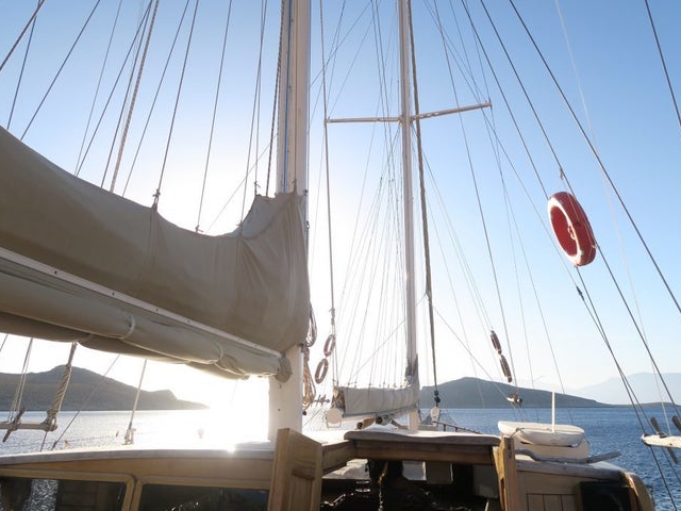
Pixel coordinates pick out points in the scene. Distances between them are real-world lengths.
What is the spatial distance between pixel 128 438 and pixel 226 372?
211 cm

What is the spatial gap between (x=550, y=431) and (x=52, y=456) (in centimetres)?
438

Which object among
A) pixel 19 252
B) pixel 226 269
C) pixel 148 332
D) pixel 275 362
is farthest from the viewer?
pixel 275 362

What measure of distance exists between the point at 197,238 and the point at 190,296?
481 mm

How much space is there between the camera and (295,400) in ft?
17.1

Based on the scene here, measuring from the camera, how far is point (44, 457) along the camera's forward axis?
4.04 metres

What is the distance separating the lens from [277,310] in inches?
169

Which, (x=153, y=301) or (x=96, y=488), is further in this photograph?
(x=96, y=488)

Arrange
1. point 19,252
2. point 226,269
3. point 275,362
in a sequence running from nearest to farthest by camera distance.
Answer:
point 19,252, point 226,269, point 275,362

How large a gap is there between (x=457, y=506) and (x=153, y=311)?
4.23 m

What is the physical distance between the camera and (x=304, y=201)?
5660mm

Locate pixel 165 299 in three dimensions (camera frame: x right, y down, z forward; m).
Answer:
(-1.18, 0.30, 3.20)

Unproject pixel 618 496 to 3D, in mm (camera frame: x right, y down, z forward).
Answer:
(2101, 1820, 3466)

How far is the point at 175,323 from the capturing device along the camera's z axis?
3.30 metres

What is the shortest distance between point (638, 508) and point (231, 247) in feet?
12.0

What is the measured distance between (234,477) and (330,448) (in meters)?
0.76

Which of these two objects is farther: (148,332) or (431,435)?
(431,435)

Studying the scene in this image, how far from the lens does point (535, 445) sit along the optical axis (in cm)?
416

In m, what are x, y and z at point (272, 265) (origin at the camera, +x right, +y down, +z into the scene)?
(-0.62, 0.09, 4.31)

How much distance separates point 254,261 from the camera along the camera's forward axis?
410 cm

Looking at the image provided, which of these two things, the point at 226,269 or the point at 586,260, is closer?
the point at 226,269

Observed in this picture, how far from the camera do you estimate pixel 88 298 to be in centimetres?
268

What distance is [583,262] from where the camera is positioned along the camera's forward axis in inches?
243
